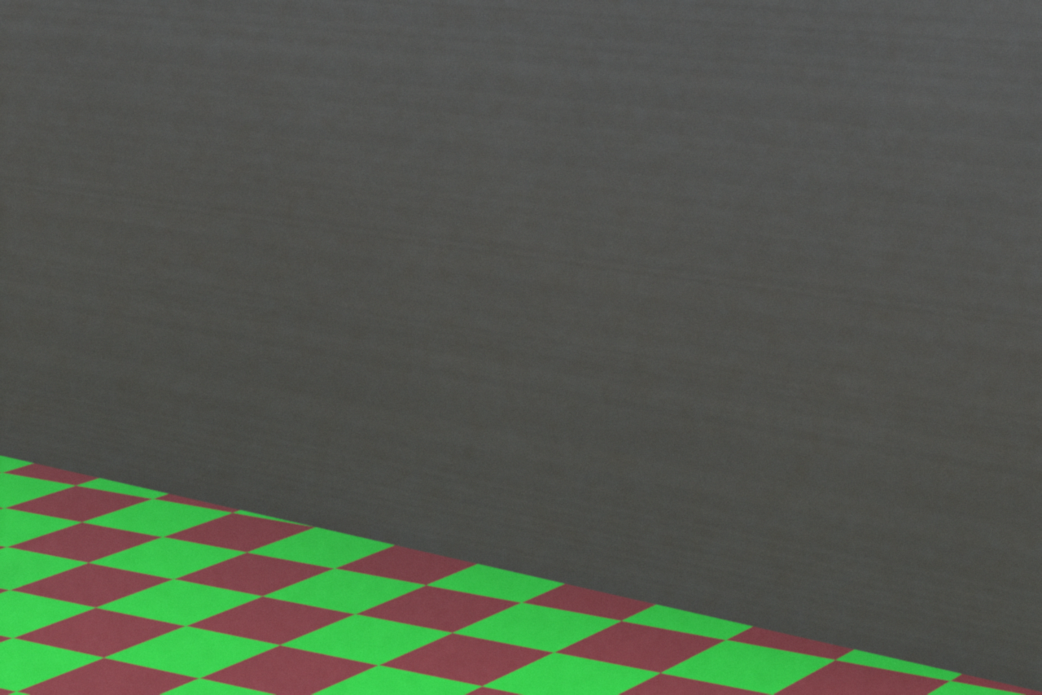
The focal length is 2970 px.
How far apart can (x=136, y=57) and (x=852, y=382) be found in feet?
0.465

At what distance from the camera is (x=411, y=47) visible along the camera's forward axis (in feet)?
1.415

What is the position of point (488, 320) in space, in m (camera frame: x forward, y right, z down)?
(0.430, -0.005, -0.004)

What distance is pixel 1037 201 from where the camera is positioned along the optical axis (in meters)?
0.366

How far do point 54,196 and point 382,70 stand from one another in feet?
0.261

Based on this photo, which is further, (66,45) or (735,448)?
(66,45)

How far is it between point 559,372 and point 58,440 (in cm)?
11.4

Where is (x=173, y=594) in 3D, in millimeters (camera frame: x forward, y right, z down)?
(427, -50, 35)

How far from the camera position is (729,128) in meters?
0.396

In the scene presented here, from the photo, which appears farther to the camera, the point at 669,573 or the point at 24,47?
the point at 24,47

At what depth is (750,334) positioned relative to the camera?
399 millimetres

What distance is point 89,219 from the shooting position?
485 mm

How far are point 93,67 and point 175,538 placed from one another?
7.9cm

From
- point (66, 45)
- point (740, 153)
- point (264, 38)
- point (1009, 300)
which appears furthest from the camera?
point (66, 45)

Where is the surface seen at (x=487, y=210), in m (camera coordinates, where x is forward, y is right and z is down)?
(0.427, -0.005, -0.020)

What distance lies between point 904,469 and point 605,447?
51 mm

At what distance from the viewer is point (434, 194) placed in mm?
433

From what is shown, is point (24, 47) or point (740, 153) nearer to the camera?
point (740, 153)

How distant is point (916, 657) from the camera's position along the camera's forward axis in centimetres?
39.0

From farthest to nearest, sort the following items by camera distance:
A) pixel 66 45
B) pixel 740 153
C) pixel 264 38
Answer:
pixel 66 45 > pixel 264 38 > pixel 740 153

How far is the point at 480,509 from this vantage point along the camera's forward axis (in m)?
0.438

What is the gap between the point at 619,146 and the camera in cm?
40.9
